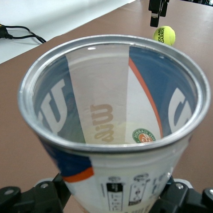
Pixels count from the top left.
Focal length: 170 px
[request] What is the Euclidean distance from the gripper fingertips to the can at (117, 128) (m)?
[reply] The fingertips are 0.043 m from the can at (117, 128).
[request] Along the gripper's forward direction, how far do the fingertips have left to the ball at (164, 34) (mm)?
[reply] Estimated 355 mm.
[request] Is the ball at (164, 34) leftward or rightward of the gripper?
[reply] Should be right.
